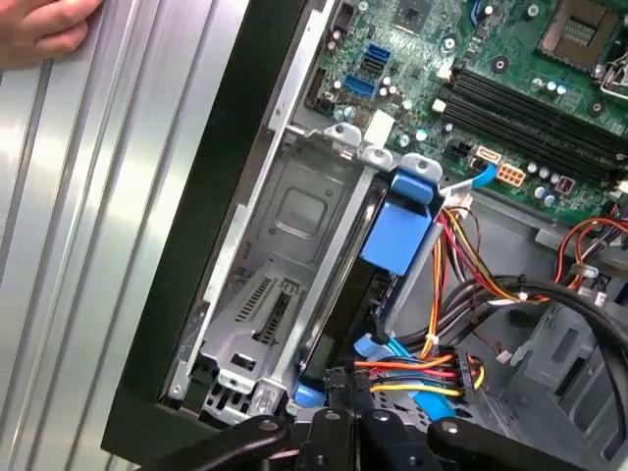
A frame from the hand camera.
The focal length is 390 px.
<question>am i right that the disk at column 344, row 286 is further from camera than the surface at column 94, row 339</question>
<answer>no</answer>
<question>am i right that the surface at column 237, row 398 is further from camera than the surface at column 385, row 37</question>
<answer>no</answer>
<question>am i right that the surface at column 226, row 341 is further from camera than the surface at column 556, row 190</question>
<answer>no</answer>
